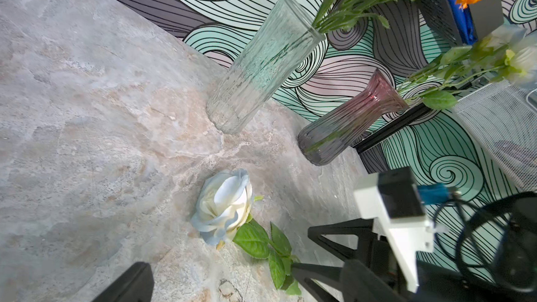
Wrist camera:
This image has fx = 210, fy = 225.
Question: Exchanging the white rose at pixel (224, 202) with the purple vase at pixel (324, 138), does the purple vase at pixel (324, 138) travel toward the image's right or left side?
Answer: Left.

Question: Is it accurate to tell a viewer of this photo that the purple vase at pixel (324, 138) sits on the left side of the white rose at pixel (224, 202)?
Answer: No.

